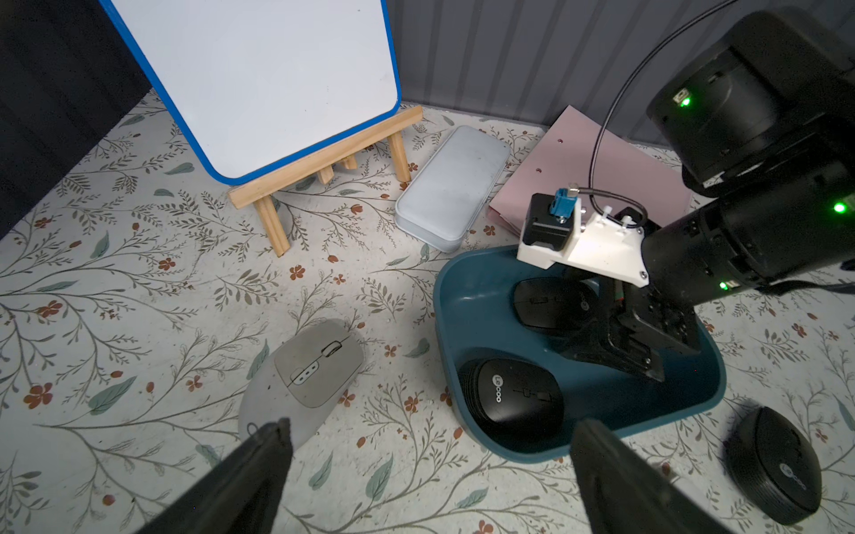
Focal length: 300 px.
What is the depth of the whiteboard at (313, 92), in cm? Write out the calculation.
Real size ~ 21.1 cm
Opposite edges: (158, 92), (399, 92)
Size in the image = 399 - 158 = 241 px
Distance from the camera = focal length * real size / size in the image = 300 * 21.1 / 241 = 26.3 cm
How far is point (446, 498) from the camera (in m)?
0.237
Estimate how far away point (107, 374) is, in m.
0.249
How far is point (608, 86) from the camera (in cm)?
50.0
